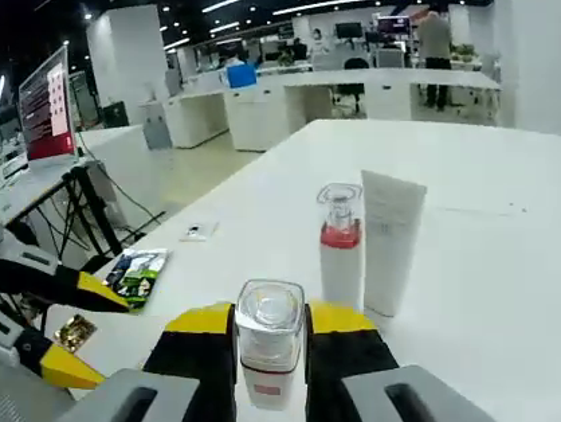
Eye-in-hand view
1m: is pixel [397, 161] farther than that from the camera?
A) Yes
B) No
B
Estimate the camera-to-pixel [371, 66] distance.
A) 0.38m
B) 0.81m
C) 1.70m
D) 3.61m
D
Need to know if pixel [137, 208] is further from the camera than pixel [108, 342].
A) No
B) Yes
B
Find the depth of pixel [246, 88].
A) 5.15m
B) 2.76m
B
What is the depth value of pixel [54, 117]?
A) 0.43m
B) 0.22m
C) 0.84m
A
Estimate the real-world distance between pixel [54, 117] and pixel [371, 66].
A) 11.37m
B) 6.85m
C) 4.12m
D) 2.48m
C
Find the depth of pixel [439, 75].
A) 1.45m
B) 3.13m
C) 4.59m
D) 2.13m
D
